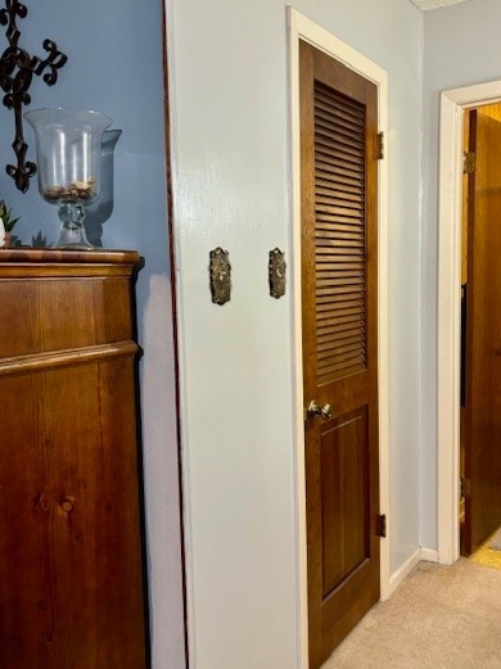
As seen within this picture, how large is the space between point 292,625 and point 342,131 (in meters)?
1.65

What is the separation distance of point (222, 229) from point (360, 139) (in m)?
0.94

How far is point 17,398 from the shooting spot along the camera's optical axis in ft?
4.13

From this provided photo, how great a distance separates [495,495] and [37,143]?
278 centimetres

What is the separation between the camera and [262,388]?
5.82 feet

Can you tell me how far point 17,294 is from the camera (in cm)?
125

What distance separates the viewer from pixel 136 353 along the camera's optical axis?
154cm

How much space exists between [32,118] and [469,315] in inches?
83.9

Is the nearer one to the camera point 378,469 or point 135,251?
point 135,251

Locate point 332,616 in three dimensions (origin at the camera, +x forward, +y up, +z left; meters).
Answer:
(2.19, -1.00, -0.29)

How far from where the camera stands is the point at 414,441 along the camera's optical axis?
2.84 meters

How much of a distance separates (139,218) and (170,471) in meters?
0.63

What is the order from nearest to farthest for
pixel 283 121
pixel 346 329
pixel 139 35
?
pixel 139 35
pixel 283 121
pixel 346 329

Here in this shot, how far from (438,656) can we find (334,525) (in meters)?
0.58

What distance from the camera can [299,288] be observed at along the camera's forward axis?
6.28ft

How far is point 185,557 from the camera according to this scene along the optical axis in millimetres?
1520

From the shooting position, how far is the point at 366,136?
90.8 inches

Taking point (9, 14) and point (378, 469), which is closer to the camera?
point (9, 14)

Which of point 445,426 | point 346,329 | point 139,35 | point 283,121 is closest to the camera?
point 139,35

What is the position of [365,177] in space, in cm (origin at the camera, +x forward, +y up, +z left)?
(232, 59, -43)

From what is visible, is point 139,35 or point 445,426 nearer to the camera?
point 139,35

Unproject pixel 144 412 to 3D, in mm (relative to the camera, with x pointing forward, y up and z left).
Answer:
(1566, -199, 269)

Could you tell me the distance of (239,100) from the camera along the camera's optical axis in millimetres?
1639
